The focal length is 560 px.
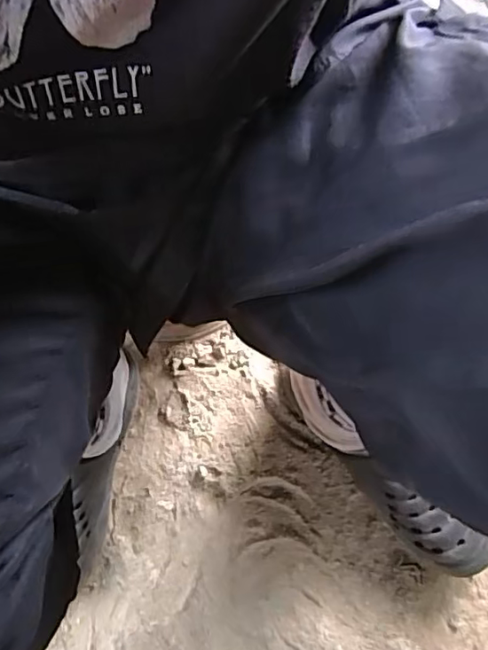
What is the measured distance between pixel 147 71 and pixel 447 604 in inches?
19.83

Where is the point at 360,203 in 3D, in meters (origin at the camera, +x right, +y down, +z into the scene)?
(0.048, -0.049, 0.244)

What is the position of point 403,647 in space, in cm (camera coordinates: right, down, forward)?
(14.5, 29.4, 48.5)

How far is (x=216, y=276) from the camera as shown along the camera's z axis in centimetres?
34.1

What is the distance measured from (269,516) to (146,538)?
0.126 metres

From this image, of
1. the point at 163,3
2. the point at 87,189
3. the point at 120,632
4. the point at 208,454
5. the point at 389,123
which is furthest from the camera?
the point at 208,454

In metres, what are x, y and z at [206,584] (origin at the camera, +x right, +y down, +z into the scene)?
(-0.037, 0.256, 0.520)

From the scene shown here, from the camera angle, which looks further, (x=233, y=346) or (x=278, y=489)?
(x=233, y=346)

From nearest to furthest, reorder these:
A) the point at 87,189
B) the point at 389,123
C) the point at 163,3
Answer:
the point at 163,3, the point at 389,123, the point at 87,189

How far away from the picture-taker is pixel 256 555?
20.69 inches

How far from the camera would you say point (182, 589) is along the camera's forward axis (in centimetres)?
51.9

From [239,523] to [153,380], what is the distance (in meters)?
0.174

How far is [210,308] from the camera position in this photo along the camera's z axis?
364 mm

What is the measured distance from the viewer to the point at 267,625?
496mm

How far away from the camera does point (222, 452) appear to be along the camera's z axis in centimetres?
56.9

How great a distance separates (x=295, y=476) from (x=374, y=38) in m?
0.391

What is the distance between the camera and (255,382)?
59.4 centimetres

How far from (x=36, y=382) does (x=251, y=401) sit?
1.107ft

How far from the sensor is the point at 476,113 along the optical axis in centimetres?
22.0

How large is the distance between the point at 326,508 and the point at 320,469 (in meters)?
0.039

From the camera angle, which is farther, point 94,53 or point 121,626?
point 121,626

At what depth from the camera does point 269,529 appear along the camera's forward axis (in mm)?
534

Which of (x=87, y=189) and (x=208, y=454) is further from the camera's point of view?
(x=208, y=454)
